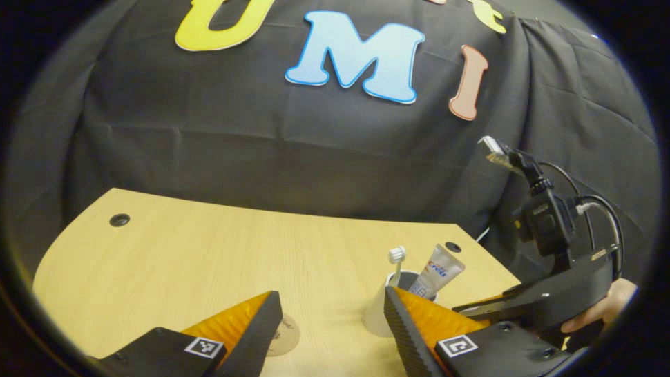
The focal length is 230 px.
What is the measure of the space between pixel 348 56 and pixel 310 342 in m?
0.810

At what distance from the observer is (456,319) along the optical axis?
8.5cm

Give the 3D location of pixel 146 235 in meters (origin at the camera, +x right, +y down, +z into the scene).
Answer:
(-0.389, 0.108, 0.322)

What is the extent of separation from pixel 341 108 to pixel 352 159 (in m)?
0.191

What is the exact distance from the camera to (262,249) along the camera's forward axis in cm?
40.8

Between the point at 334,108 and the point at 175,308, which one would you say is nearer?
the point at 175,308

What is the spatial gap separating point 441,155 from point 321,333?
739 mm

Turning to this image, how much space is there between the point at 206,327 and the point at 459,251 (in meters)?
0.639

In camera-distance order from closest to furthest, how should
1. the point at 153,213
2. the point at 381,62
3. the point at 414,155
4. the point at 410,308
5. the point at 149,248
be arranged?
the point at 410,308 → the point at 149,248 → the point at 153,213 → the point at 381,62 → the point at 414,155

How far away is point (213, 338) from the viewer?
68 millimetres

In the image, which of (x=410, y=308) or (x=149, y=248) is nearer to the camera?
(x=410, y=308)

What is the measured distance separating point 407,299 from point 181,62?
2.707 ft

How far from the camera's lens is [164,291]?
0.228 meters

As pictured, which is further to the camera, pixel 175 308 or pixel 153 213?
pixel 153 213

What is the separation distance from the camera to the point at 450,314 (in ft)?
0.302

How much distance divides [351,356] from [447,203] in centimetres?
77.3

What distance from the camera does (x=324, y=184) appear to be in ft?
2.388

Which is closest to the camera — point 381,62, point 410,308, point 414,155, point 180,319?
point 410,308

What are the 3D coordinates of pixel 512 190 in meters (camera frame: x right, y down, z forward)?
(0.824, 0.003, 0.781)

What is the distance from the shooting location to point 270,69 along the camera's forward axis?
1.842ft

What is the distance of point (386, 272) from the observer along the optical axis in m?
0.417

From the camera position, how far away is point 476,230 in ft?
2.994

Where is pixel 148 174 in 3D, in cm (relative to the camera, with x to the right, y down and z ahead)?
(-64.6, -6.1, 56.5)
